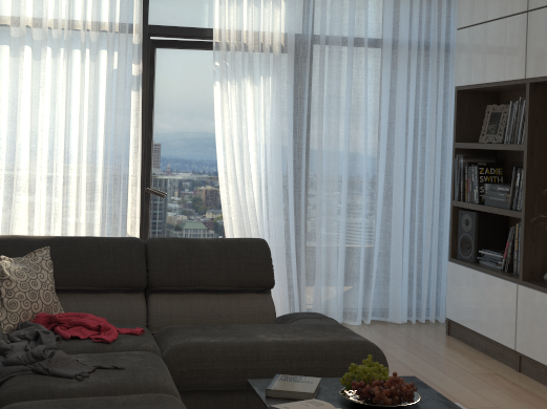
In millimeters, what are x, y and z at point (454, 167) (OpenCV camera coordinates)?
(1227, -255, 6342)

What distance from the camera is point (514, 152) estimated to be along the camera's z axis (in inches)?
242

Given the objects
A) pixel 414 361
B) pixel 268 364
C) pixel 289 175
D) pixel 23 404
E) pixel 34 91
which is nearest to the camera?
pixel 23 404

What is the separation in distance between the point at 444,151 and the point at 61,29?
284 cm

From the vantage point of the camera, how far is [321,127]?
6.44 meters

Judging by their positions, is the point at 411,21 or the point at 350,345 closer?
the point at 350,345

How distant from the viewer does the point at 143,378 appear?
3.39 metres

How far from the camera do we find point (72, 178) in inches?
245

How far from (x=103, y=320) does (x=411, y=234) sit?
318 centimetres

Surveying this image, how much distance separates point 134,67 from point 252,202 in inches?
47.0

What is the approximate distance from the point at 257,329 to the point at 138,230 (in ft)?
6.85

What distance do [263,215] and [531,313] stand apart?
192cm

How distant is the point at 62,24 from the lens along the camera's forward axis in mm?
6144

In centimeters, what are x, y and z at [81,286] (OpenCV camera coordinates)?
(-93, 40, 453)

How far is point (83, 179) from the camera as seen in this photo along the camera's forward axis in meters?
6.27

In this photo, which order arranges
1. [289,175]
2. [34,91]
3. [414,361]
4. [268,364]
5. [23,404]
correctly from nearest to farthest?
[23,404], [268,364], [414,361], [34,91], [289,175]

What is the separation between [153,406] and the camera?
9.98ft

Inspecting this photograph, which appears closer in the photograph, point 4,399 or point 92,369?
point 4,399

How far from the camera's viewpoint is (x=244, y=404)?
402cm

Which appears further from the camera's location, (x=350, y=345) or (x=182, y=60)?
(x=182, y=60)

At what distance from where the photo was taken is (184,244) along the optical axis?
4.77m

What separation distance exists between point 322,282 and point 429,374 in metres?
1.48

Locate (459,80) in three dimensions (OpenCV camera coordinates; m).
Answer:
(1.25, -0.84, 6.22)
